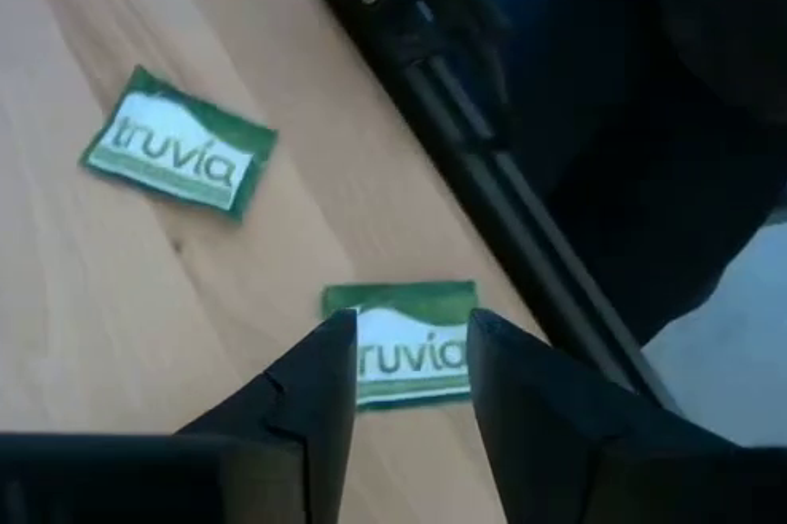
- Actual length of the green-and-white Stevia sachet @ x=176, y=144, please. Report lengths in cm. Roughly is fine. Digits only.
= 5
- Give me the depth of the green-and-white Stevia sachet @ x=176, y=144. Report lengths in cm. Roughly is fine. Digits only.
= 16
